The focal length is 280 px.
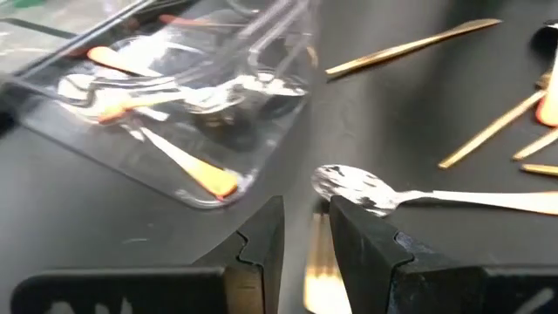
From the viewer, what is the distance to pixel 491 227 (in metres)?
0.161

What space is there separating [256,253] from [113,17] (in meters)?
0.347

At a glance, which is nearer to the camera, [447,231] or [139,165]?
[447,231]

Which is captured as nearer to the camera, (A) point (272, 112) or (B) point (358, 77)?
(A) point (272, 112)

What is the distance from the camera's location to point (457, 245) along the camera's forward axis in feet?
0.510

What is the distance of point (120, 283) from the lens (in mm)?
35

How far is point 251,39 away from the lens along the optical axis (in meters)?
0.296

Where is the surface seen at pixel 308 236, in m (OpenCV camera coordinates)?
(0.015, 0.044, 0.162)

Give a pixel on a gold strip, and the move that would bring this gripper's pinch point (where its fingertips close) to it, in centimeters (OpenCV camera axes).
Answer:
(318, 265), offset (1.0, 3.8, 4.2)

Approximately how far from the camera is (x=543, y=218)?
16.3cm

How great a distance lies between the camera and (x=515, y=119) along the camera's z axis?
0.212 meters

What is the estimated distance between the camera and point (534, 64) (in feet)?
0.827

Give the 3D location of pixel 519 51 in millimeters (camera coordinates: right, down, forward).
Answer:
(226, -104, 266)

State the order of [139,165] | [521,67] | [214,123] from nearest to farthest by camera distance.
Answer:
[139,165]
[214,123]
[521,67]

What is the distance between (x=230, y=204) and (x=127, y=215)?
0.213ft

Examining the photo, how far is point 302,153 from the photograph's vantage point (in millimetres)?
201

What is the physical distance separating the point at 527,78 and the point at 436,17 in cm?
12.1

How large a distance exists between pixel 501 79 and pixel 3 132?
0.420 meters

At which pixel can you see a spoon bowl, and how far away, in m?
(349, 185), 0.164 m
